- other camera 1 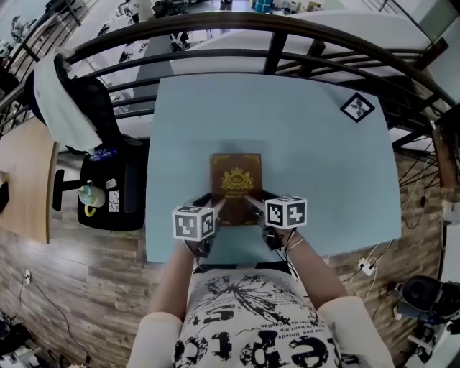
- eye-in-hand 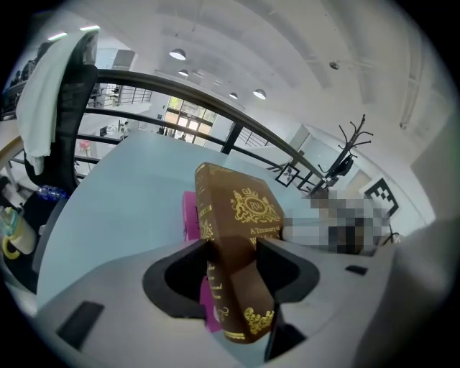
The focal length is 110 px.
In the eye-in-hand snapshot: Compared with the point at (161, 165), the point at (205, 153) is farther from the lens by 0.224 metres.
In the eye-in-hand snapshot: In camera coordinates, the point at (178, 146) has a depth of 0.452 metres.
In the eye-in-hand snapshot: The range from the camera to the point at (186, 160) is 0.394 metres.
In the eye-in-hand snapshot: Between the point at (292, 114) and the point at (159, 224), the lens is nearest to the point at (159, 224).
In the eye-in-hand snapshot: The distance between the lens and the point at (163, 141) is 0.424 metres.
